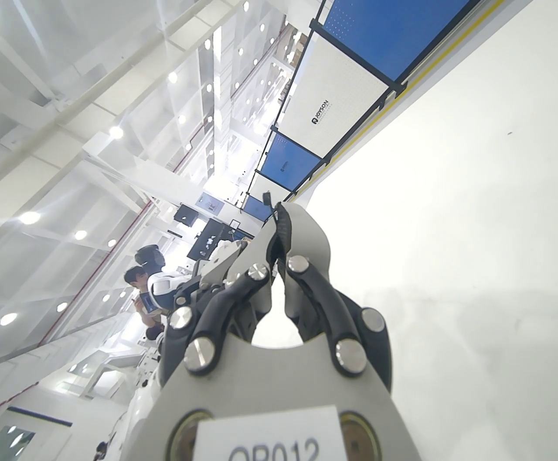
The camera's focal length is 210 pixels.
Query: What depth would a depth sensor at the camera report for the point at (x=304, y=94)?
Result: About 2.4 m
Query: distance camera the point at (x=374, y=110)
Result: About 2.3 m
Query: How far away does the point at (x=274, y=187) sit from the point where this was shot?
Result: About 4.3 m
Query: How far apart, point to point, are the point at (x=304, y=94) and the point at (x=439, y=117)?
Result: About 2.5 m
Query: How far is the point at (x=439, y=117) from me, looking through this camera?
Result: About 0.3 m
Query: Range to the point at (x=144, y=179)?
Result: About 5.0 m
